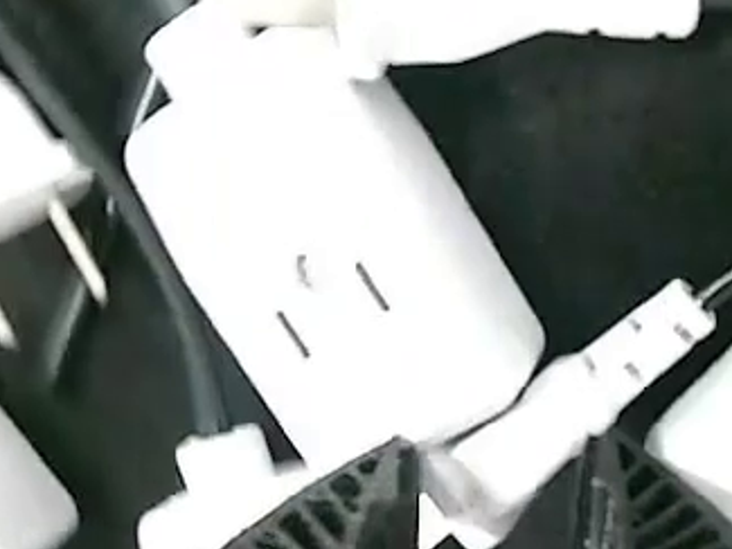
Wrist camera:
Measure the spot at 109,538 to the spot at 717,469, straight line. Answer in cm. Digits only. 10.2
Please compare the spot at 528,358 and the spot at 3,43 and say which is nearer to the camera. spot at 528,358
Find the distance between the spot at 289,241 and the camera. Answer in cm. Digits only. 12.6
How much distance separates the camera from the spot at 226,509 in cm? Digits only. 14.1
